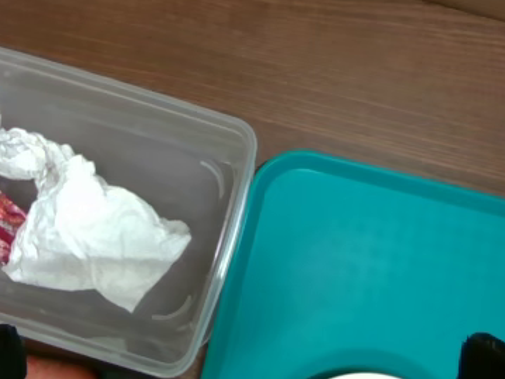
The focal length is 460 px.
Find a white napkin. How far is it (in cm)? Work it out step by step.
Position in the image: (96, 243)
Opposite edges: (16, 281), (94, 165)
Size in pixels = √((94 - 16)² + (281 - 165)²) = 140 px
Actual size ≈ 10.8 cm
Depth = focal length × actual size / size in pixels = 460 × 10.8 / 140 = 35.5 cm
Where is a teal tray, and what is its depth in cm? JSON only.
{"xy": [393, 262], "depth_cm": 41.3}
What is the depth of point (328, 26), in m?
0.454
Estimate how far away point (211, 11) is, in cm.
45.6
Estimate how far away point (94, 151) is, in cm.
42.4
